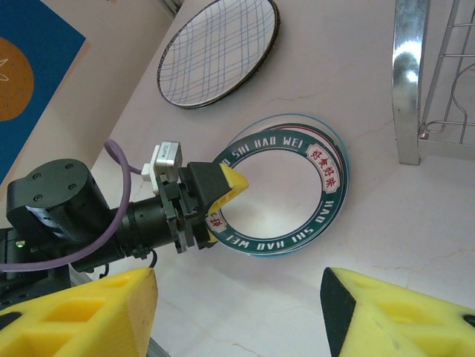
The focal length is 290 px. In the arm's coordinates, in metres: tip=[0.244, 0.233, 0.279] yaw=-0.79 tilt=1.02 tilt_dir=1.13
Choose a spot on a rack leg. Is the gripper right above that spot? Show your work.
Rack leg: pixel (410, 82)
Where the gripper would land: (365, 312)
Gap right in the image: about 0.080 m
Gap up in the image: about 0.156 m
Image right, in the arm's axes = (cos(yaw), sin(yaw)) = (cos(-0.79), sin(-0.79)) = (0.704, -0.710)
Image up, in the arm's axes = (-sin(yaw), cos(yaw)) = (0.710, 0.704)
Move = gap right * image right + gap up * image up = 0.080 * (0.704, -0.710) + 0.156 * (0.710, 0.704) = (0.167, 0.053) m
Target = tip + move = (0.244, 0.233) + (0.167, 0.053) = (0.411, 0.286) m
Length of the move = sqrt(0.167^2 + 0.053^2) = 0.175 m
Lined up (within 0.02 m)? 0.175 >= 0.02, so no
